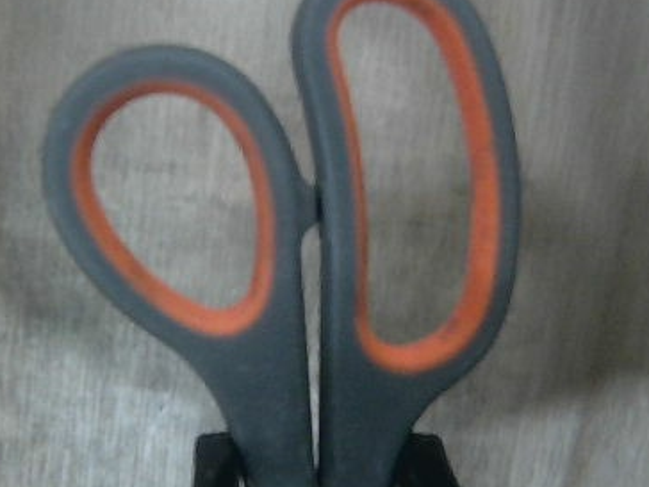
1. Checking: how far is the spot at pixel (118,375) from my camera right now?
roughly 188 millimeters
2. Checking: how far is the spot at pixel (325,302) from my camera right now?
roughly 143 millimeters
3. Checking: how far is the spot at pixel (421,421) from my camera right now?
roughly 195 millimeters
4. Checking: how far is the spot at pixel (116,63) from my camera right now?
roughly 144 millimeters
